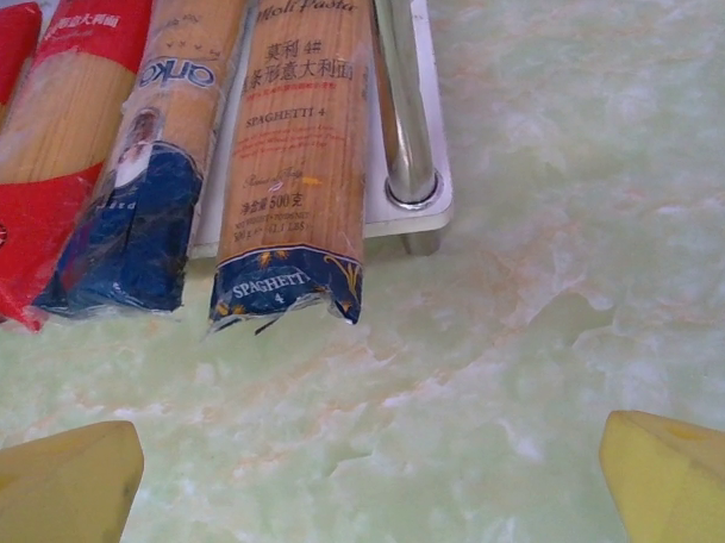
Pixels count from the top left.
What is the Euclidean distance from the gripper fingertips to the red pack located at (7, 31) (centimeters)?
42.9

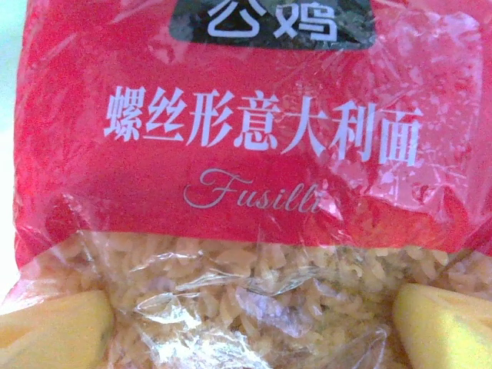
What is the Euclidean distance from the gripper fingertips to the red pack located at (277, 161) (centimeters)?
4.8

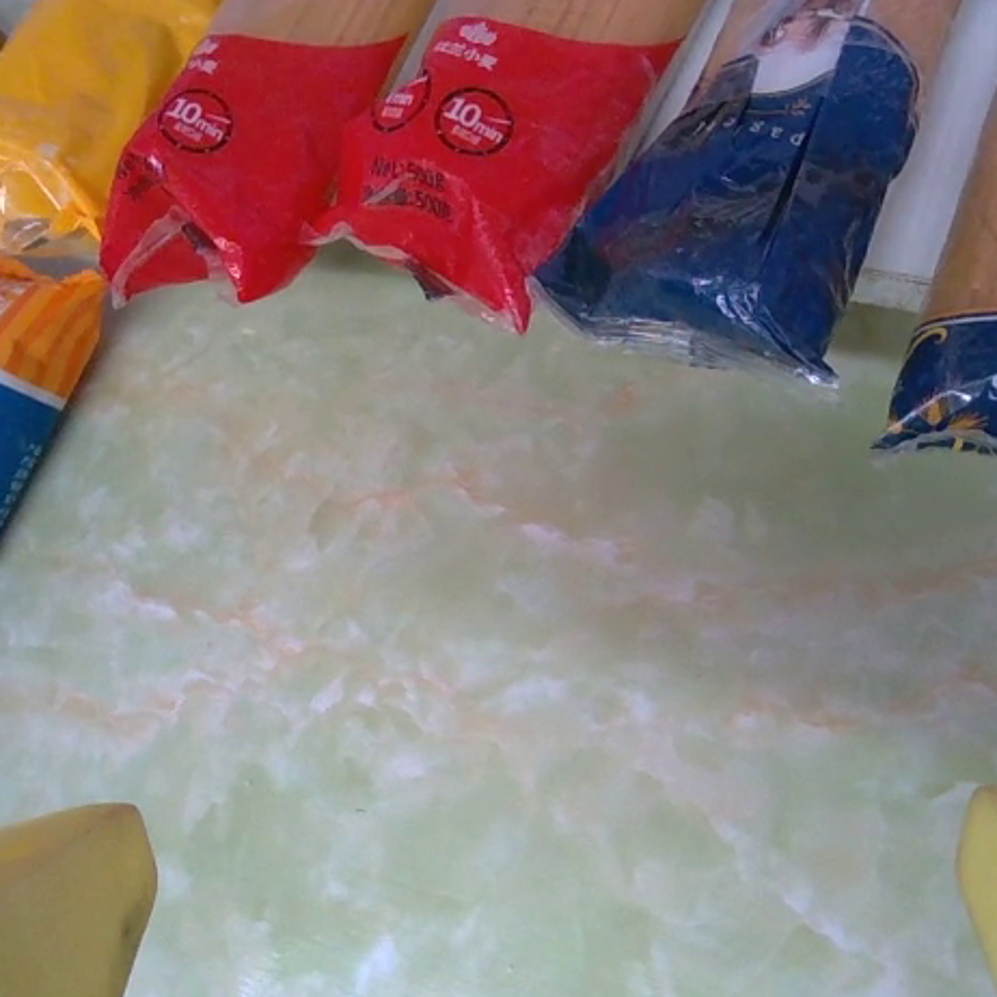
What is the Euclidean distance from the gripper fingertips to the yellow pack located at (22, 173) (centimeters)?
28.4

